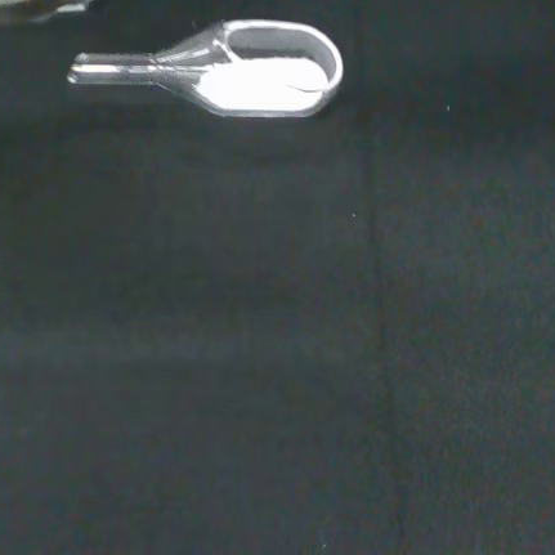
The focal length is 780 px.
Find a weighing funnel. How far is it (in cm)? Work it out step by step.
Location: (233, 70)
Edges: (70, 68), (343, 68)
Apparent size = 343 - 70 = 273 px
Physical size ≈ 11.3 cm
Distance = focal length * physical size / apparent size = 780 * 11.3 / 273 = 32.3 cm
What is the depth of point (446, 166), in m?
0.29
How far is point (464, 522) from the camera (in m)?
0.23
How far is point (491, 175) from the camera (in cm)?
28.6
